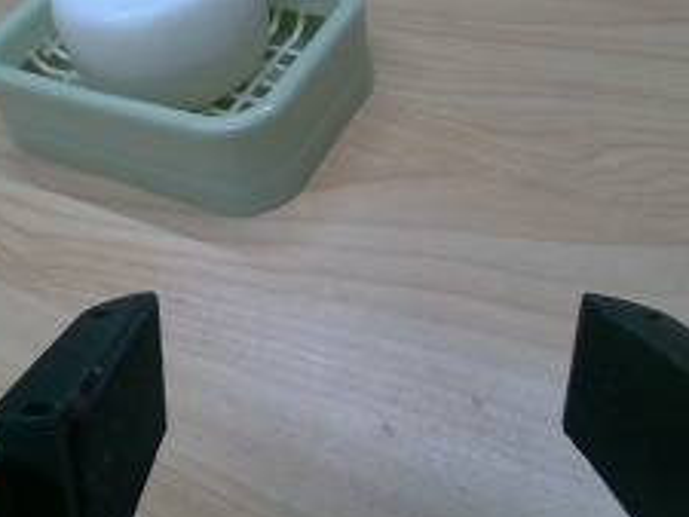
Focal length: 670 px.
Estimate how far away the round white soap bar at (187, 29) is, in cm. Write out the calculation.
True span ~ 6.2 cm
Edges: (56, 29), (264, 29)
Apparent span = 264 - 56 = 208 px
Depth = focal length * true span / apparent span = 670 * 6.2 / 208 = 20.0 cm
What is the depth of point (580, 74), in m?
0.22
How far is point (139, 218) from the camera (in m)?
0.21
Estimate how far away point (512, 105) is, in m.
0.22
